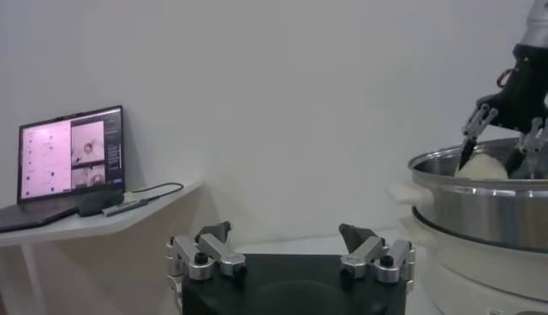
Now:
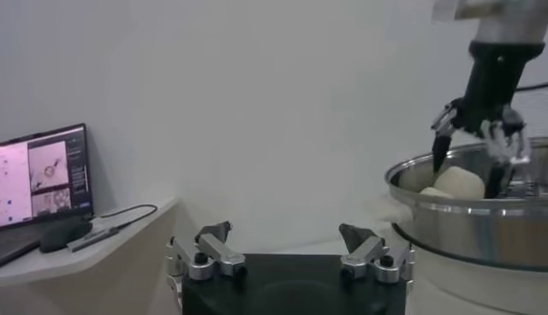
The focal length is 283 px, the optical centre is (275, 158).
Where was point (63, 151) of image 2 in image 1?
[101, 130]
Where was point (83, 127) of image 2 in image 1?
[120, 109]
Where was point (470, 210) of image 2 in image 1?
[495, 192]
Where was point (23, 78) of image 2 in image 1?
[71, 61]
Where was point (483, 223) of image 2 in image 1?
[506, 204]
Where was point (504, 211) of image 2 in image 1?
[531, 193]
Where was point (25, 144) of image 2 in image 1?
[68, 122]
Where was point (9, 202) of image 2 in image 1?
[52, 174]
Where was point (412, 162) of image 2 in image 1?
[437, 154]
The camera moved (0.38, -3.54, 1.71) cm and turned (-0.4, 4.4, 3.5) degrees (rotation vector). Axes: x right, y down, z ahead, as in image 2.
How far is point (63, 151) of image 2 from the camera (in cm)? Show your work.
Match in image 1: (101, 130)
Lens distortion: small
With the camera's turn undone = (101, 130) rotated by (0.4, -4.4, -3.5) degrees = (68, 138)
Parallax in y = 138 - 151 = -13 px
Pixels from centre = 138 - 158 = -20 px
Depth = (focal length * move down - pixels from centre * move ahead) / parallax = (283 * (-3.54) - (-20) * 1.71) / (-13) = (-1001.82 - (-34.2)) / (-13) = -967.62 / (-13) = 74.4 cm
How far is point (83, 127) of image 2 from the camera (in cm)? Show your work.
Match in image 1: (120, 109)
Lens distortion: small
With the camera's turn undone = (120, 109) rotated by (0.4, -4.4, -3.5) degrees = (87, 115)
Parallax in y = 115 - 127 = -12 px
Pixels from centre = 115 - 158 = -43 px
Depth = (focal length * move down - pixels from centre * move ahead) / parallax = (283 * (-3.54) - (-43) * 1.71) / (-12) = (-1001.82 - (-73.53)) / (-12) = -928.29 / (-12) = 77.4 cm
